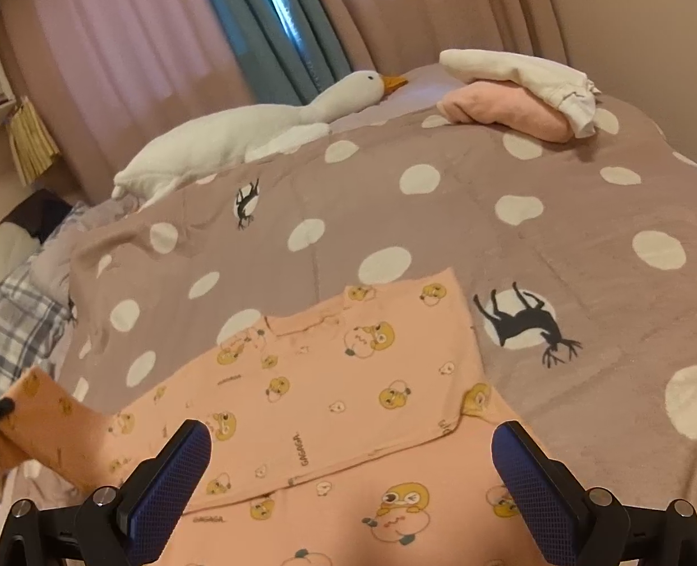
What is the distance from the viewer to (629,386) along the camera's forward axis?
0.188 metres

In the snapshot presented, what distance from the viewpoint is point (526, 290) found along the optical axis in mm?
302

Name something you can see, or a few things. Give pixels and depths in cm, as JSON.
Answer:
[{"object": "long white plush goose", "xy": [252, 131], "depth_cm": 77.7}]

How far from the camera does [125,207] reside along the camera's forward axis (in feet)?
3.660

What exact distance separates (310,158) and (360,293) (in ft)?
1.227

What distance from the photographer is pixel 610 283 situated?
265 millimetres

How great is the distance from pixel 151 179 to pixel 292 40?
810mm

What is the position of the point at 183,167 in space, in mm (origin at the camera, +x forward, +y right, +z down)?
(730, -389, -284)

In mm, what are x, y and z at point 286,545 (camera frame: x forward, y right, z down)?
(193, -46, 186)

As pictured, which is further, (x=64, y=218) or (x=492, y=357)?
(x=64, y=218)

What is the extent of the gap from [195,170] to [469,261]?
0.664 meters

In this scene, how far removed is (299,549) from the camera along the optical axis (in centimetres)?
18.8

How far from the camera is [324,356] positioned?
1.086 feet

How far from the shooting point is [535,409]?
0.212 m

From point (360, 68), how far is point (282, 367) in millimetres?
1207

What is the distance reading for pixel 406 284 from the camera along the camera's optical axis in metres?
0.362

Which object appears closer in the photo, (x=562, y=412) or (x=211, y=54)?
(x=562, y=412)
